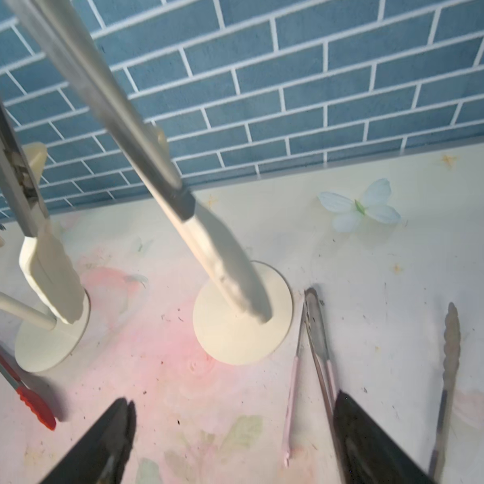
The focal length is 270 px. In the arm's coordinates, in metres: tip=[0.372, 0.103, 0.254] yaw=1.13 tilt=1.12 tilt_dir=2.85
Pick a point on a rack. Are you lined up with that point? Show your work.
Rack: pixel (236, 339)
Where the gripper would land if it went straight down: (295, 447)
Offset right in the image ≈ -0.061 m
Offset up in the image ≈ 0.112 m
Image right, in the arm's axes = (cos(yaw), sin(yaw)) = (cos(1.13), sin(1.13)) = (0.427, 0.904)
Image up, in the arm's axes = (-sin(yaw), cos(yaw)) = (-0.904, 0.427)
Move = offset right · image right + offset up · image up = -0.061 · (0.427, 0.904) + 0.112 · (-0.904, 0.427) = (-0.127, -0.007) m
Goal = tip + move = (0.372, 0.103) + (-0.127, -0.007) = (0.245, 0.096) m
Length of the move = √((-0.127)² + (-0.007)²) = 0.127 m
Lined up (within 0.02 m)? 0.127 ≥ 0.02, so no
